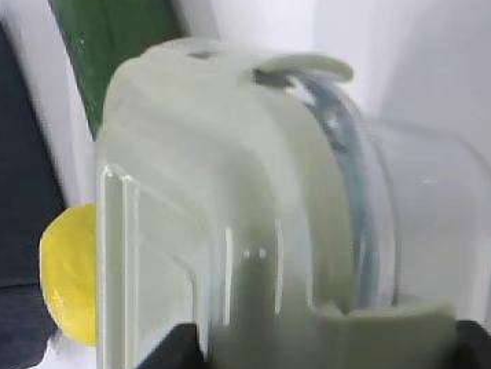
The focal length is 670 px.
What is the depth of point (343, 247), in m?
0.092
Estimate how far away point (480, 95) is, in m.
0.161
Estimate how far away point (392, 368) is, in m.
0.095
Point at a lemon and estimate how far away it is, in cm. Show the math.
Position in the image: (69, 238)
Edge pixels: (68, 209), (68, 335)
Apparent size = 335 - 209 = 126 px
Real size ≈ 5.7 cm
Distance from the camera = focal length × real size / apparent size = 670 × 5.7 / 126 = 30.3 cm
